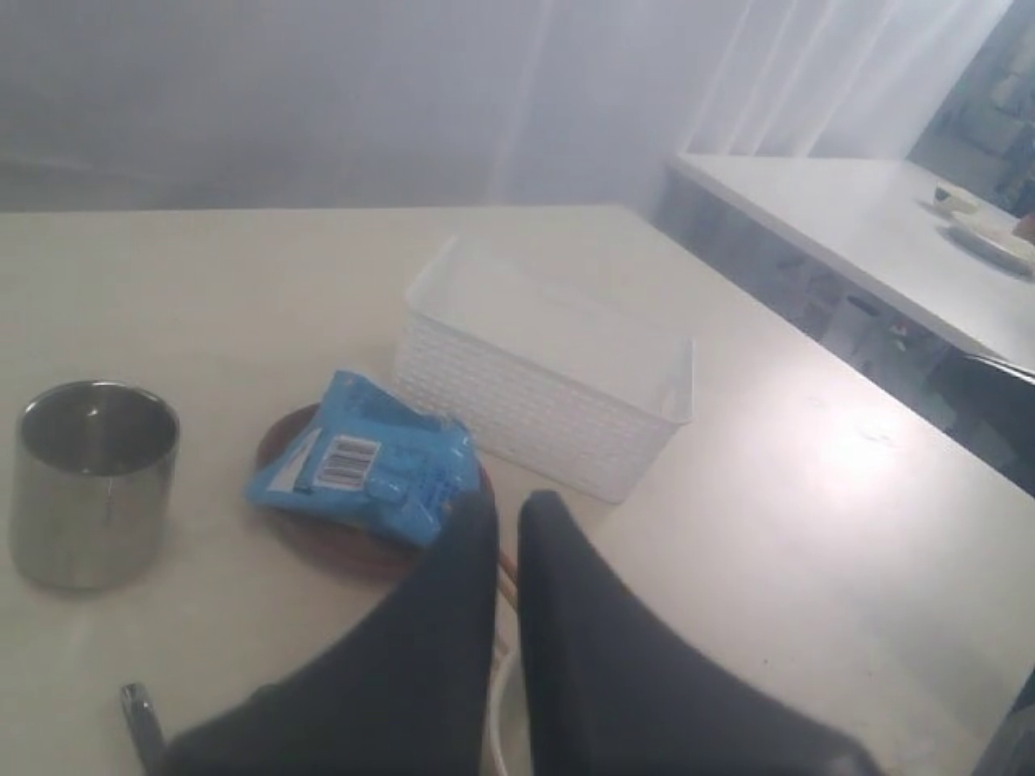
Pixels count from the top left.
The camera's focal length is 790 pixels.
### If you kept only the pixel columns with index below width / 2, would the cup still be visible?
yes

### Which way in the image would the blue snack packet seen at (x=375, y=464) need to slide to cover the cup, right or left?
left

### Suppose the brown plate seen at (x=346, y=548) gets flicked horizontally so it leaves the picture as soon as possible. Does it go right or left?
left

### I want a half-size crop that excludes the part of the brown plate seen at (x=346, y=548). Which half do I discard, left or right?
left

